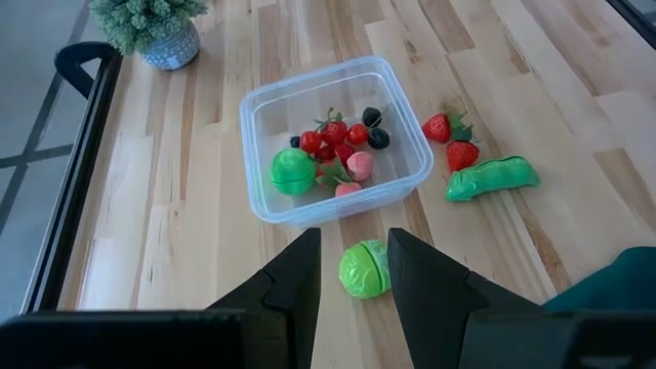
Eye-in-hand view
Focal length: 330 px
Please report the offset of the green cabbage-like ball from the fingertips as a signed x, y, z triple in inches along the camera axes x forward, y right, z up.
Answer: (7.1, 0.6, -2.0)
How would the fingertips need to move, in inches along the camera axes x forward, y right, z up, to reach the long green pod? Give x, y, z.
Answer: (8.4, 5.8, 1.2)
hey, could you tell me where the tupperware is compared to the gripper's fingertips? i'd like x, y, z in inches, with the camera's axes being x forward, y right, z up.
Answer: (10.5, -0.3, 2.9)
